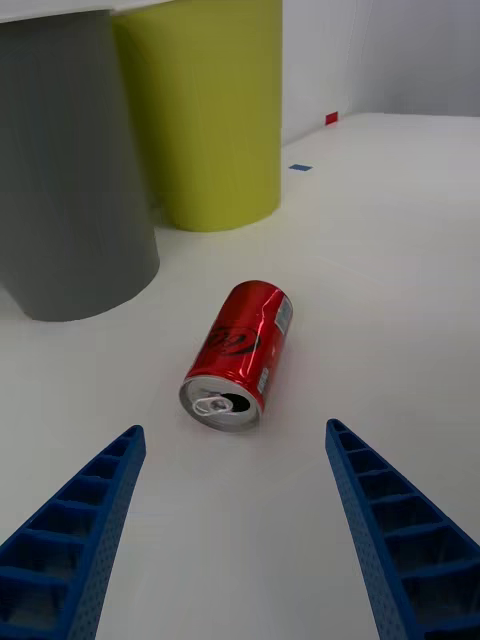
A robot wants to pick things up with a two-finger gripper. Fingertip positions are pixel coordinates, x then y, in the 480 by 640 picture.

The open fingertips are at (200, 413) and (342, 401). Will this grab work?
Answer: No

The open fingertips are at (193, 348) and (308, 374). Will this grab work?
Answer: Yes

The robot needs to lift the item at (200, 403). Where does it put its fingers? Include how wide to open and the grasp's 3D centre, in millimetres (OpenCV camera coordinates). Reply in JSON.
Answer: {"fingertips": [[188, 358], [310, 355]], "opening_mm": 86, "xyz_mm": [6, 24, 274]}

